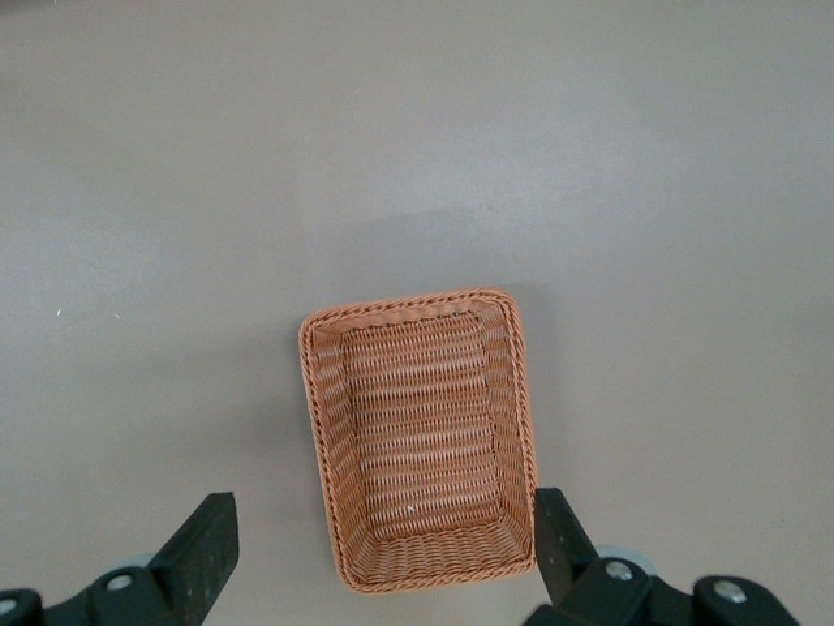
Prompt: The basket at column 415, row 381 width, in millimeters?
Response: 237

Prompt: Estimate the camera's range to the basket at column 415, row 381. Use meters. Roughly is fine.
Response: 0.61

